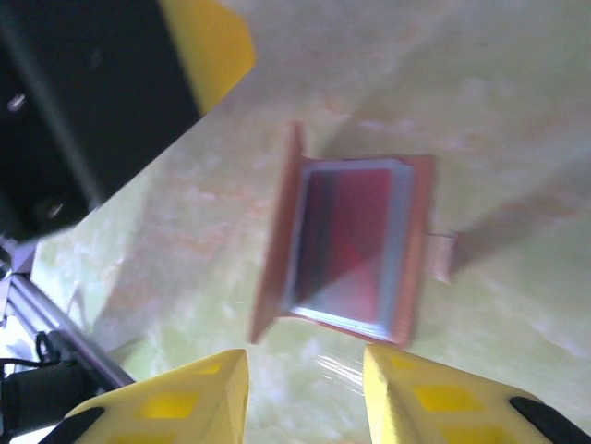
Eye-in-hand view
The spot at pixel [49, 203] vs the spot at pixel [203, 154], which is nearer the lens?

the spot at pixel [49, 203]

The spot at pixel [131, 175] from the spot at pixel [203, 154], distance? Give it in centimetres.

23.6cm

What is the depth value of the spot at pixel [131, 175]? Give it in centimetres.

8.8cm

Can you tell how far the spot at pixel [427, 178] is from the camera? Give it in centimetres.

19.1cm

I'm wondering how far the spot at pixel [49, 203] is from the spot at pixel [66, 171]. Give it in centimetres.

0.9cm

From the camera, how far is the spot at pixel [288, 369]? Give it in centimetres.

23.6cm

Which one is less deep in the scene, the spot at pixel [546, 232] or the spot at pixel [66, 171]?

the spot at pixel [66, 171]

